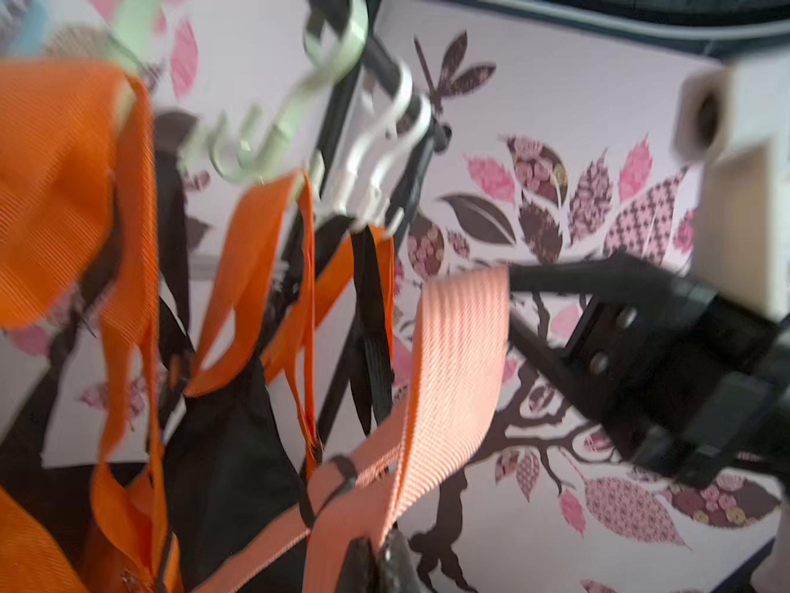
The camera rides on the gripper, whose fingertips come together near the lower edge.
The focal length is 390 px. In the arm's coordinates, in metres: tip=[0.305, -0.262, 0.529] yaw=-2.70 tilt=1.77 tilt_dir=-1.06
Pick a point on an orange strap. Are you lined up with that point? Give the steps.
Orange strap: at (33, 142)
Going straight down, the gripper lands at: (368, 560)
Error right in the image ≈ -0.141 m
Error up in the image ≈ 0.065 m
Image right, in the arm's axes = (cos(yaw), sin(yaw)) = (cos(-2.70), sin(-2.70)) = (-0.904, -0.427)
Image up, in the arm's axes = (-sin(yaw), cos(yaw)) = (0.427, -0.904)
Move = error right × image right + error up × image up = -0.141 × (-0.904, -0.427) + 0.065 × (0.427, -0.904) = (0.155, 0.001) m
Target = tip + move = (0.305, -0.262) + (0.155, 0.001) = (0.460, -0.261) m
Distance to move = √(0.155² + 0.001²) = 0.155 m
Lined up (within 0.02 m)? 0.155 ≥ 0.02, so no
